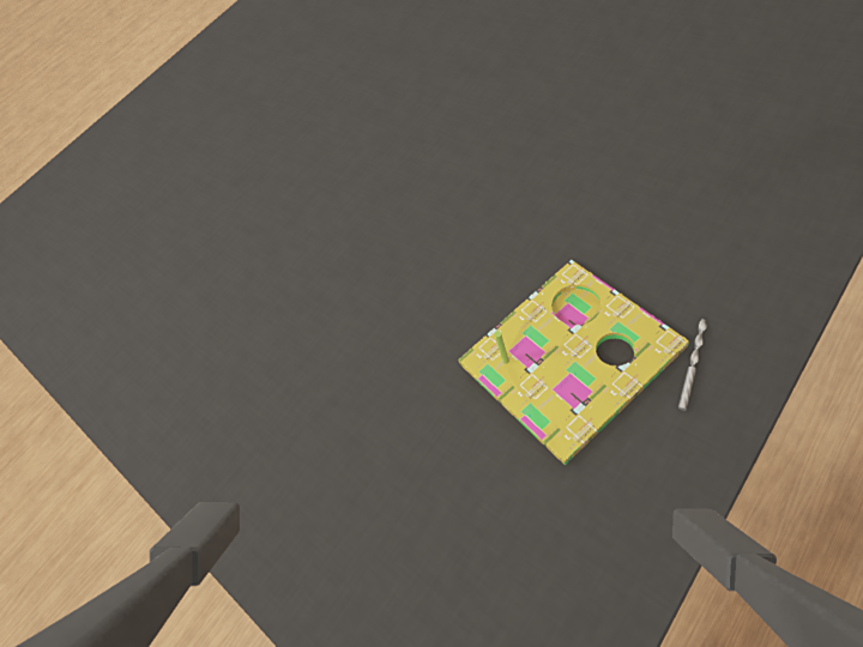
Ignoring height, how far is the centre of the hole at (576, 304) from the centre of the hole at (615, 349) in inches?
Approximately 2.1 inches

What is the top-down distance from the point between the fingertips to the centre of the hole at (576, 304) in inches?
Approximately 9.7 inches

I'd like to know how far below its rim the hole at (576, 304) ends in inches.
Approximately 0.3 inches

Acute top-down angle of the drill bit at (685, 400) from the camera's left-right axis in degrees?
Approximately 66 deg

